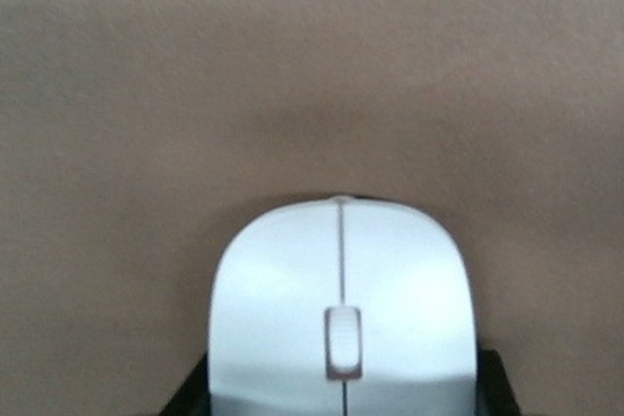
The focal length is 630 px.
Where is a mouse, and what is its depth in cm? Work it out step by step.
Position in the image: (341, 353)
Opposite edges: (209, 375), (476, 375)
Span in the image = 476 - 209 = 267 px
Physical span ≈ 5.8 cm
Depth = focal length × physical span / span in the image = 630 × 5.8 / 267 = 13.7 cm
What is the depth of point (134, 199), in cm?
13.7
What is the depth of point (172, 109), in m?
0.134
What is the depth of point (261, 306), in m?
0.133
